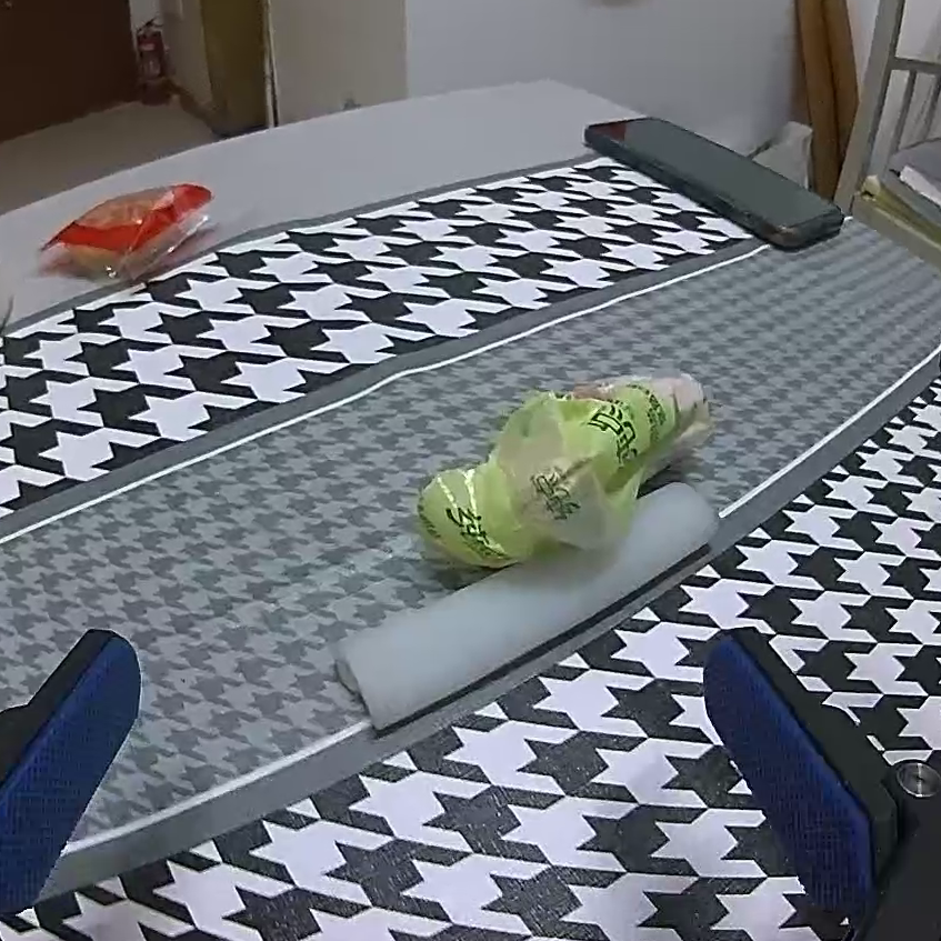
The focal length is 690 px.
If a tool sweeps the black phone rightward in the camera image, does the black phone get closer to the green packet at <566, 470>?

No.

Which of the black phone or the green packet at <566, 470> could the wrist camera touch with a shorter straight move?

The green packet.

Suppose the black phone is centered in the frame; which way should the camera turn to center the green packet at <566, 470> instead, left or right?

Left.

